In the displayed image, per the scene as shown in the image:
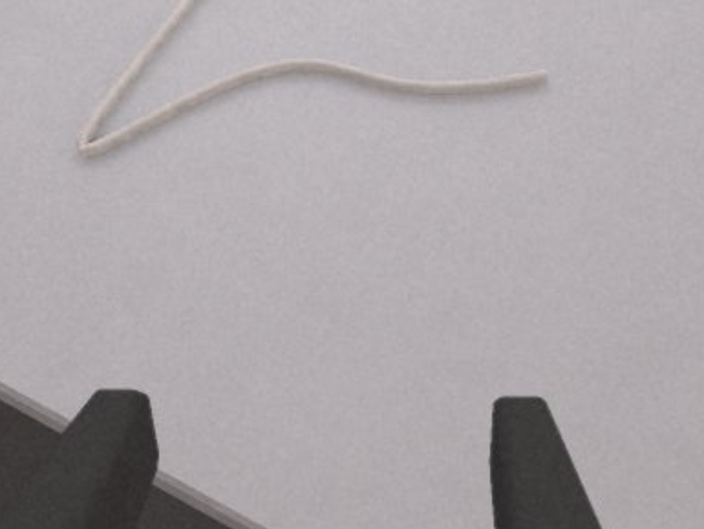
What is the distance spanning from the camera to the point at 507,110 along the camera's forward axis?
321 mm

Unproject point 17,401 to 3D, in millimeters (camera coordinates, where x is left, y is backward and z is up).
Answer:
(105, -281, -43)

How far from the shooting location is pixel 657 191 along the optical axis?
11.98 inches

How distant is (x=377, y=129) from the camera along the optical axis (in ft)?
1.044

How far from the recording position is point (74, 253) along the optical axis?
11.69 inches

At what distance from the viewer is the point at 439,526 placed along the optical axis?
254 mm

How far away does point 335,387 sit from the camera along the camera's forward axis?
10.79 inches

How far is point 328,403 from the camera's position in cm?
27.2

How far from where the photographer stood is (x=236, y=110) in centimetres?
32.3

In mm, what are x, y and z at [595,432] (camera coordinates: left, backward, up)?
(-75, -266, -52)

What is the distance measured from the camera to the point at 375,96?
1.067 feet

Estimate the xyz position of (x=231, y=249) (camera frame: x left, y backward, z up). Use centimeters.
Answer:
(4.1, -29.7, 0.5)
